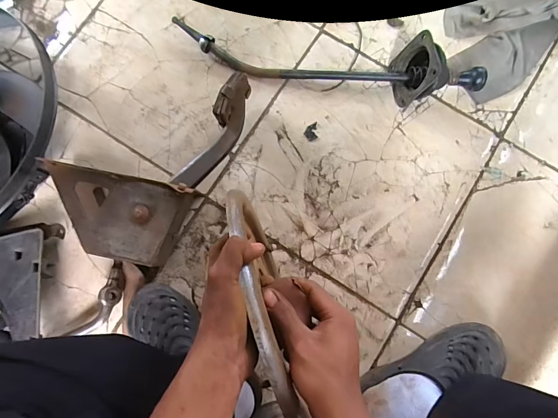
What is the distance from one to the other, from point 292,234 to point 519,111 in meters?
0.478

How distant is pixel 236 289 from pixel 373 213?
38.4cm

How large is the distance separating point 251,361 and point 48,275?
0.440 metres

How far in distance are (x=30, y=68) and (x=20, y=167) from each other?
24.3cm

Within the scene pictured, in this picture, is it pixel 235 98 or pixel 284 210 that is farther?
pixel 284 210

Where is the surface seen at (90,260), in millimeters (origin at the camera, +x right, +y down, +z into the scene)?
(-326, 89, 602)

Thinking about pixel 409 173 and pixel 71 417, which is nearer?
pixel 71 417

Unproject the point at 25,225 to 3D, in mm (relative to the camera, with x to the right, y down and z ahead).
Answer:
(-439, 29, 603)

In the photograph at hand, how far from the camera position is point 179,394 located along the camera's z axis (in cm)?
27.3

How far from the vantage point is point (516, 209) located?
2.061ft

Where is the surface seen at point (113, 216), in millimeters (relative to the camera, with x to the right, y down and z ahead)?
(-263, 12, 553)

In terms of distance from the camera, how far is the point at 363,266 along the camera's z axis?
61.3 centimetres

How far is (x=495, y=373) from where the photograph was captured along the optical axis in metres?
0.535

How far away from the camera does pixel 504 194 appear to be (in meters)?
0.630

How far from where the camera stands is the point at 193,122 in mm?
641

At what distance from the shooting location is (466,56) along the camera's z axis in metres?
0.650

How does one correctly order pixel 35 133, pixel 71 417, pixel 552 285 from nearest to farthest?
1. pixel 71 417
2. pixel 35 133
3. pixel 552 285

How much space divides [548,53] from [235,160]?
61.7 centimetres

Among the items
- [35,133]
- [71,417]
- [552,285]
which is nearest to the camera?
[71,417]

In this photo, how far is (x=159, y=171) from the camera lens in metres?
0.629

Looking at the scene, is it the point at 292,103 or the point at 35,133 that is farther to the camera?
the point at 292,103

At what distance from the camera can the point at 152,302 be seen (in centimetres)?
55.4

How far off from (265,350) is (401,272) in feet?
1.255
